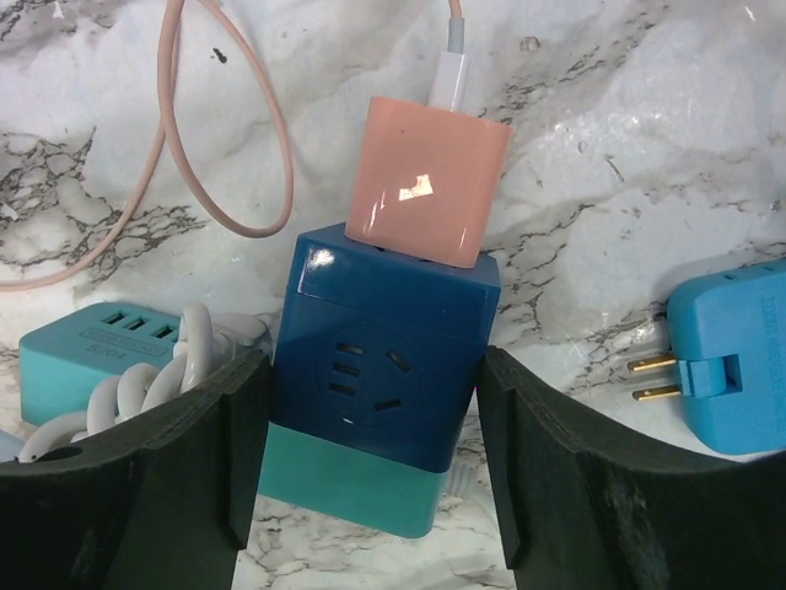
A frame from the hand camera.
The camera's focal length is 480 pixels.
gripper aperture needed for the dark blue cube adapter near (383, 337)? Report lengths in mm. 56mm.
